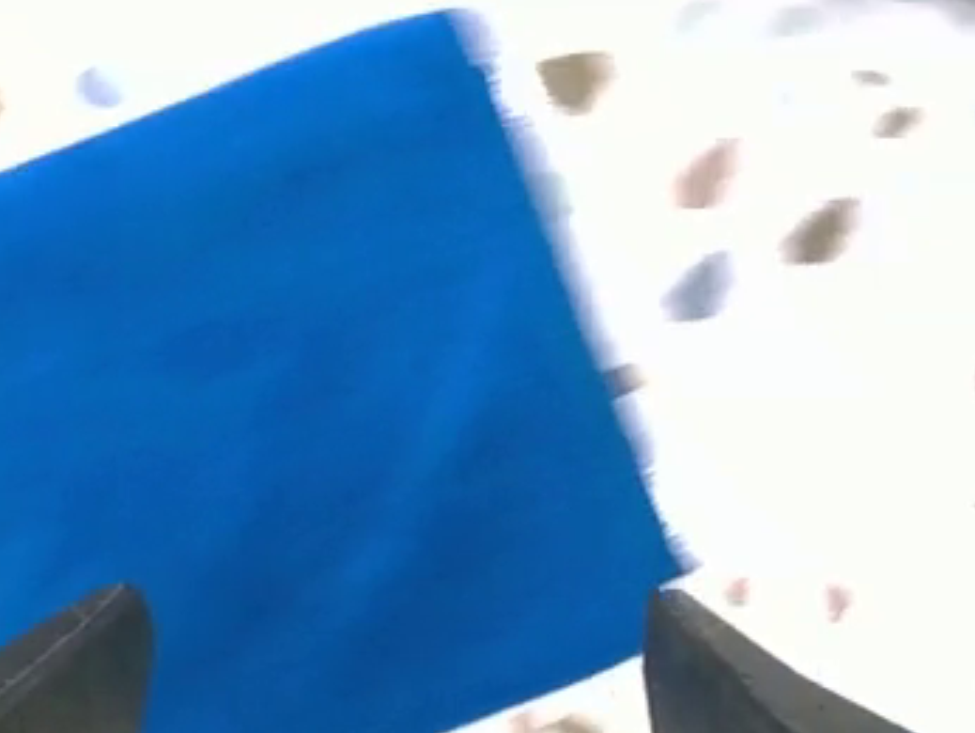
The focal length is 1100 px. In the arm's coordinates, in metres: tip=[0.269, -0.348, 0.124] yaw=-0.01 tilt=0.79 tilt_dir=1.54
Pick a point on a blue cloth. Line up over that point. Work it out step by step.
Blue cloth: pixel (243, 356)
Going straight down, the gripper lands at: (398, 513)
Error right in the image ≈ -0.035 m
Error up in the image ≈ 0.036 m
Image right, in the arm's axes = (cos(yaw), sin(yaw)) = (cos(-0.01), sin(-0.01)) = (1.000, -0.010)
Image up, in the arm's axes = (-sin(yaw), cos(yaw)) = (0.010, 1.000)
Move = error right · image right + error up · image up = -0.035 · (1.000, -0.010) + 0.036 · (0.010, 1.000) = (-0.035, 0.036) m
Target = tip + move = (0.269, -0.348) + (-0.035, 0.036) = (0.234, -0.312) m
Length of the move = √((-0.035)² + 0.036²) = 0.050 m
Lined up before moving (within 0.02 m)? 0.050 ≥ 0.02, so no
